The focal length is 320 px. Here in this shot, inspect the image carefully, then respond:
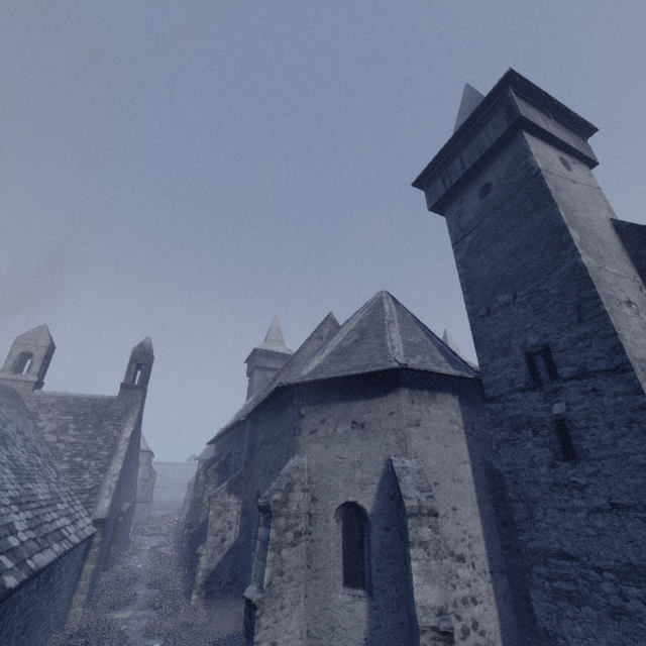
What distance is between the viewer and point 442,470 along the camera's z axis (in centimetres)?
834

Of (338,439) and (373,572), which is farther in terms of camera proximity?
(338,439)

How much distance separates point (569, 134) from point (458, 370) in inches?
334

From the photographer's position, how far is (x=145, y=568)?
717 inches

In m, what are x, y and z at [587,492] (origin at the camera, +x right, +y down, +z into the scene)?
(5.23, 3.34, 6.38)

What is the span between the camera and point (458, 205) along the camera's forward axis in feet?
37.0

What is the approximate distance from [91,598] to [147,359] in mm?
11798

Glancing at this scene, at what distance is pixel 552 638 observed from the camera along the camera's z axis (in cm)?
649

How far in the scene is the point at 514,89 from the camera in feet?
32.1

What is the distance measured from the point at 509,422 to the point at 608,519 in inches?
98.4

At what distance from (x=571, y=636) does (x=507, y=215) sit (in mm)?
9658

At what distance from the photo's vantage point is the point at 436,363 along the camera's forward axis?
9.84 meters

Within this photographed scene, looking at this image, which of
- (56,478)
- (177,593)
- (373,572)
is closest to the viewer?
(373,572)

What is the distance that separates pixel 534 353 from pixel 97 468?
17865 mm

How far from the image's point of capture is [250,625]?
279 inches

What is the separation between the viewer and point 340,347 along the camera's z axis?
11047 mm

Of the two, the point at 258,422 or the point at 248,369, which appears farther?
the point at 248,369

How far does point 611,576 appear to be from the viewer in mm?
5832

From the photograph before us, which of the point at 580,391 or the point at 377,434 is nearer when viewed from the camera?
the point at 580,391

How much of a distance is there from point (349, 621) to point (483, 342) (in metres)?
7.65

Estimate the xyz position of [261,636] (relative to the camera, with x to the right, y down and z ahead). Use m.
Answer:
(-1.32, 6.78, 6.99)

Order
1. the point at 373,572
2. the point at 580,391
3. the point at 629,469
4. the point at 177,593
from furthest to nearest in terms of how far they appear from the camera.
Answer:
1. the point at 177,593
2. the point at 373,572
3. the point at 580,391
4. the point at 629,469

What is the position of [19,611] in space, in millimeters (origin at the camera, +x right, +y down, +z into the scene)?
(-6251, 5939, 6656)
